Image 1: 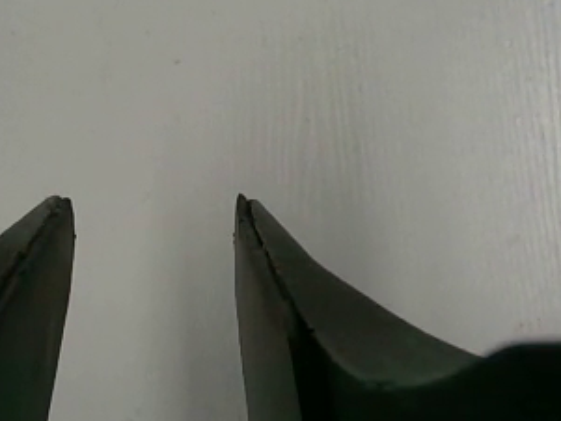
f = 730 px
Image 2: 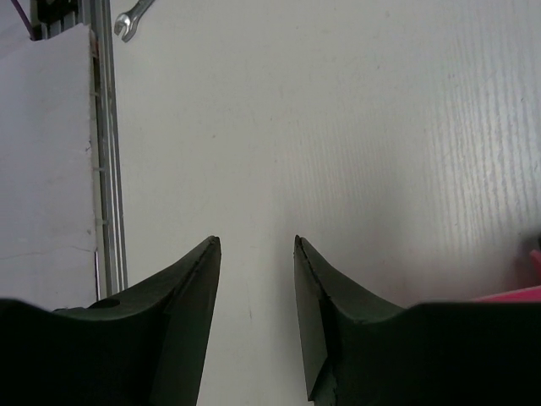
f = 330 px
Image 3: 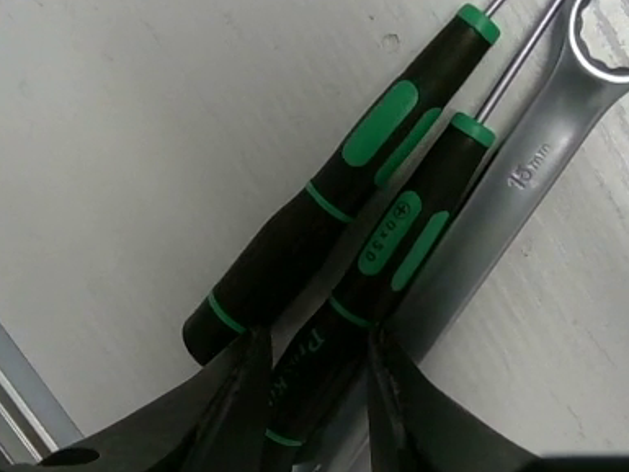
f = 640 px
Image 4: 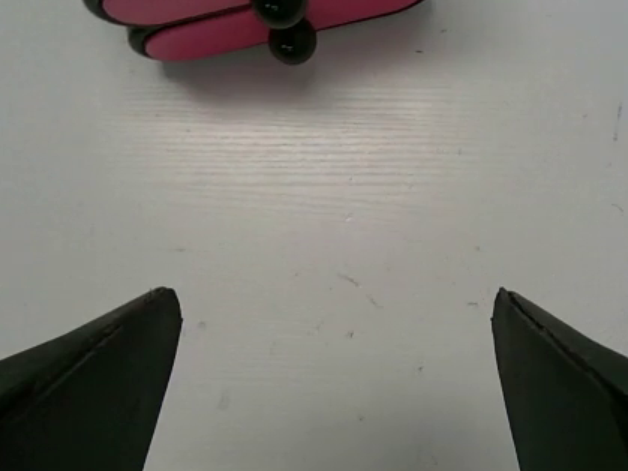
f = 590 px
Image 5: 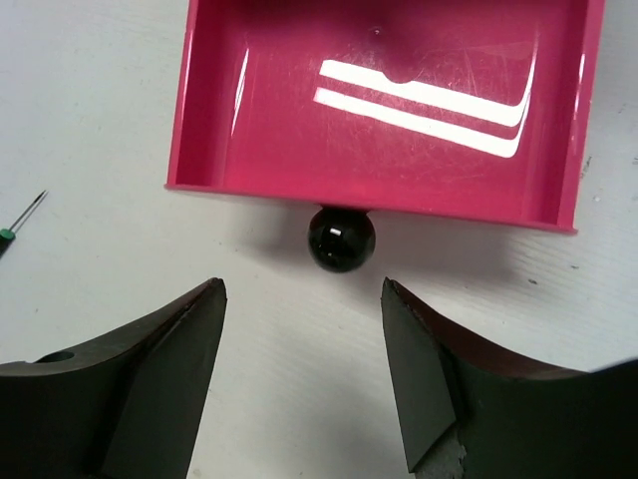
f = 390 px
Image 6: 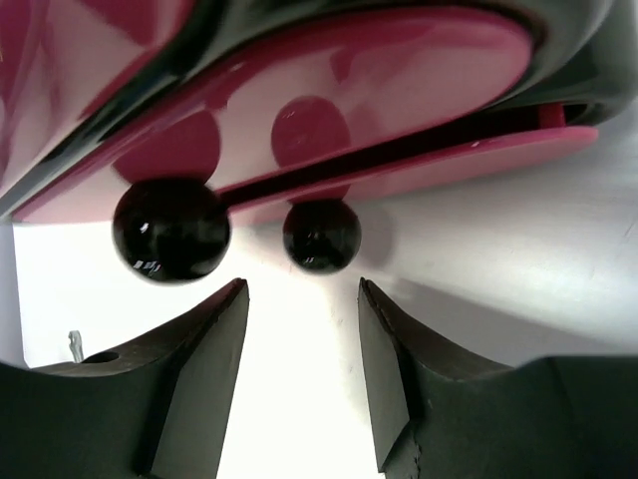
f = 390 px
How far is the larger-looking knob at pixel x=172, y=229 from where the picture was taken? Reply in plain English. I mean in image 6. Roughly 10.3 cm.
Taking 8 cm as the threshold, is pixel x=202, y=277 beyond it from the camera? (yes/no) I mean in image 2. yes
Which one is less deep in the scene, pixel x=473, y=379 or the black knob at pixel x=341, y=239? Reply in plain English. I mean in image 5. Pixel x=473, y=379 is nearer the lens.
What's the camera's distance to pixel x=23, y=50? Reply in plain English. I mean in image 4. It's roughly 41.9 cm from the lens.
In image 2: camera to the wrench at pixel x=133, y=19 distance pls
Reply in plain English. Depth: 37.4 cm.
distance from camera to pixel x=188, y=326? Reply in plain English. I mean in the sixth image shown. 9.7 cm from the camera.
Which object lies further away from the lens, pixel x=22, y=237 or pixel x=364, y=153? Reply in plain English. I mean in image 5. Pixel x=22, y=237 is the farther one.
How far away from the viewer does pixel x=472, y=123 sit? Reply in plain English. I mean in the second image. 22.6 cm.
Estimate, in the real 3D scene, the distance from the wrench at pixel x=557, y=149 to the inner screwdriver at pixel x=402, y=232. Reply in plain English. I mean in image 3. Best guess: 3.6 cm.
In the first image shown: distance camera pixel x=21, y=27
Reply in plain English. Maybe 38.0 cm.
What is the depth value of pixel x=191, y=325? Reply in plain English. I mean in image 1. 34.9 cm from the camera.
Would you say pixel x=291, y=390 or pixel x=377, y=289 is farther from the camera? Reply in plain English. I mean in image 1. Pixel x=377, y=289 is deeper.
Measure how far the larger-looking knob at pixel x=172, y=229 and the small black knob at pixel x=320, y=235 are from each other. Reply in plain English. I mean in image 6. About 5.3 cm, straight-line.
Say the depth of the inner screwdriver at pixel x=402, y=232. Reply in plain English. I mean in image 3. Depth: 13.8 cm.
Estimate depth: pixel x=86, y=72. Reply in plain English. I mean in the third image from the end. 41.4 cm, roughly.
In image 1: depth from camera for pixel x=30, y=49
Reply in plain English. The depth is 37.8 cm.
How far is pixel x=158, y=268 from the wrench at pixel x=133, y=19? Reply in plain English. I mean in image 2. Best guess: 28.4 cm.
